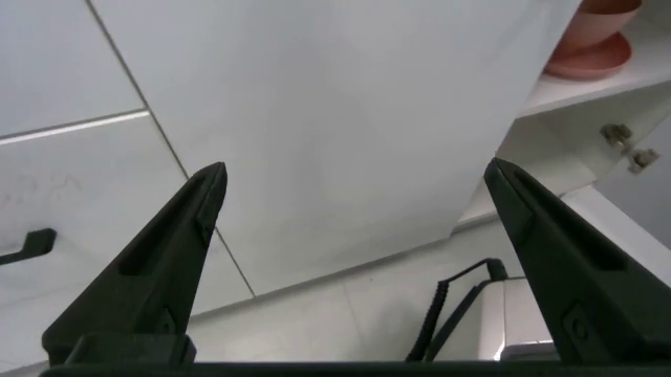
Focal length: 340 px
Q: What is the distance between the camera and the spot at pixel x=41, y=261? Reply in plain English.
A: I'd say 33.3 cm.
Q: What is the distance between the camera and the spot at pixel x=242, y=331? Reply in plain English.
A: I'd say 66.6 cm.
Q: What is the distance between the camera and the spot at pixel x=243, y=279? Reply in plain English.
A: I'd say 50.9 cm.
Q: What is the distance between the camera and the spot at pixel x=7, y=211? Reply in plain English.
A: I'd say 27.3 cm.
